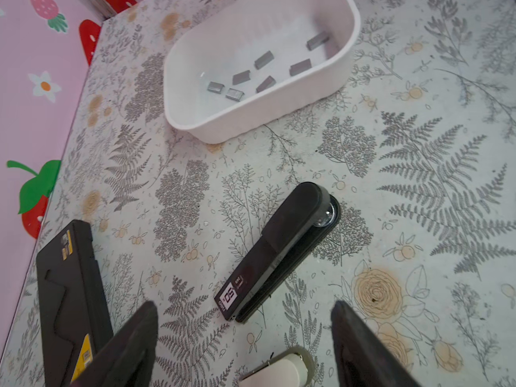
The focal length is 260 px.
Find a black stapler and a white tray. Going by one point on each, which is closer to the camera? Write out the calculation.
Black stapler: at (284, 242), depth ≈ 22.8 cm
White tray: at (240, 122), depth ≈ 32.1 cm
Compare the depths: 22.8 < 32.1
Closer to the camera: black stapler
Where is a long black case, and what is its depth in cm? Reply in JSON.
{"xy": [65, 283], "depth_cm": 35.9}
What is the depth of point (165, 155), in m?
0.404
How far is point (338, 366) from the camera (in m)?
0.086
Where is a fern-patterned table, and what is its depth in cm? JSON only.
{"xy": [450, 182], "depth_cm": 23.9}
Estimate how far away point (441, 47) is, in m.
0.286
